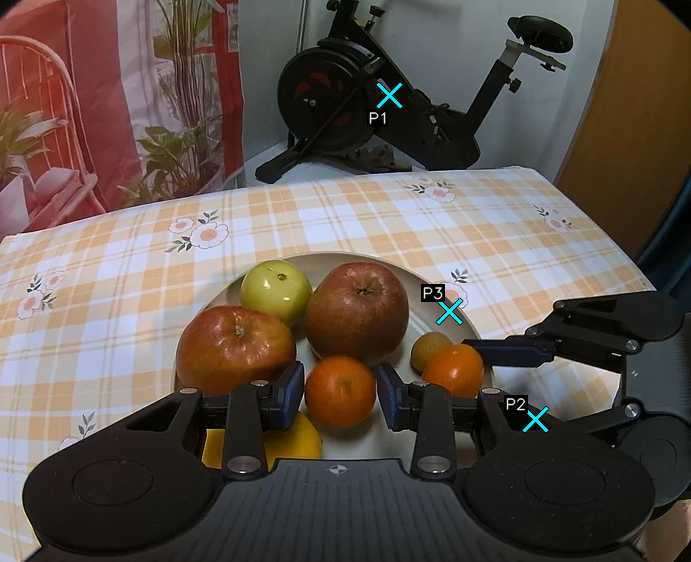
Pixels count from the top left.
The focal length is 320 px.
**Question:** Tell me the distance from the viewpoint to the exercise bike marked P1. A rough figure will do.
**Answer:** 101 cm

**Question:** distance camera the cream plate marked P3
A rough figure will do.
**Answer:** 22 cm

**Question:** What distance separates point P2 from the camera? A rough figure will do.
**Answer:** 7 cm

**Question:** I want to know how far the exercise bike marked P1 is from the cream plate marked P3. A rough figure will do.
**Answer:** 108 cm

